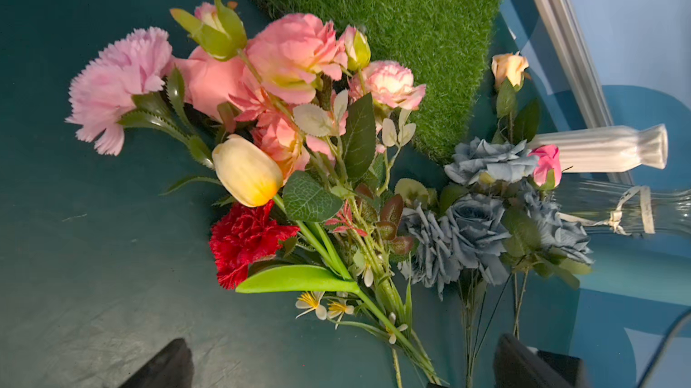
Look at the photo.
Is the yellow tulip @ x=247, y=169 thinner than 6.9 centimetres in width?
Yes
Can you confirm whether the large leaf @ x=310, y=203 is wider than 7 centimetres?
No
Looking at the picture, is the pink carnation @ x=129, y=68 down or up from the yellow tulip @ x=247, y=169? Just say which.
Up
As the image shows it, is the yellow tulip @ x=247, y=169 left or right of the pink carnation @ x=129, y=68?
Right
Horizontally, relative to the large leaf @ x=310, y=203, is the pink carnation @ x=129, y=68 left or right in the picture?
Left
How do I get the large leaf @ x=310, y=203 to the location of the red carnation @ x=247, y=239? Answer in camera directions: left/right, up/down, forward/back. Round it.
Left 4 centimetres; down 2 centimetres; forward 2 centimetres
